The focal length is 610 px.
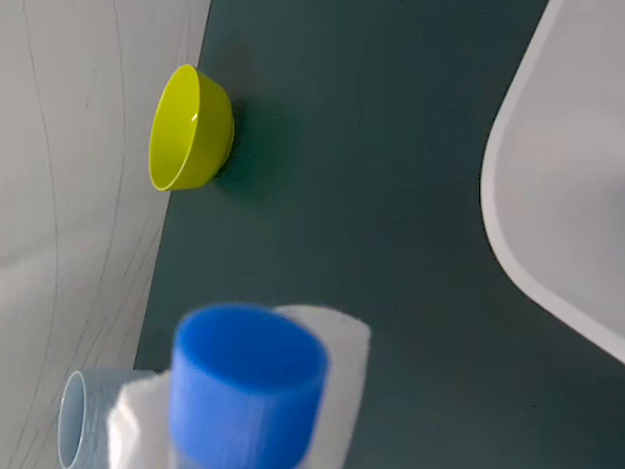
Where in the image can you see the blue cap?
(244, 401)

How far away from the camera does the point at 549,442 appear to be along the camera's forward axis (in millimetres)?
284

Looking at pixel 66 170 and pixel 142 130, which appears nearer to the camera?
pixel 66 170

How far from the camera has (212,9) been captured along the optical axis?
2.161 feet

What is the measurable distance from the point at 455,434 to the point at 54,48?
525 millimetres

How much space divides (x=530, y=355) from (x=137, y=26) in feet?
1.734

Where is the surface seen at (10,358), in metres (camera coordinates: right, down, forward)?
(-0.334, 0.128, 0.622)

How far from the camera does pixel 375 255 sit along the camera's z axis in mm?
388

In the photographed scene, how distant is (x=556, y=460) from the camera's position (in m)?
0.280

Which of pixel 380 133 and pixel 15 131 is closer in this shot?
pixel 380 133

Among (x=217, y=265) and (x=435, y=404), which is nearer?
(x=435, y=404)

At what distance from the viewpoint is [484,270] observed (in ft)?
1.073

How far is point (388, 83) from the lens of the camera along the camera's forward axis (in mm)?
411

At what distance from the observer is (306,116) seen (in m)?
0.476

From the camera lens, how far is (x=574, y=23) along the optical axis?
0.243 m

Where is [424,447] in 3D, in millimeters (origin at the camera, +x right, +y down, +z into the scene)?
(53, 101, 330)

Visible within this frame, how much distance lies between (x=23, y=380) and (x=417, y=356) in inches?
18.90

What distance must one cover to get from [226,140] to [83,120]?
7.52 inches
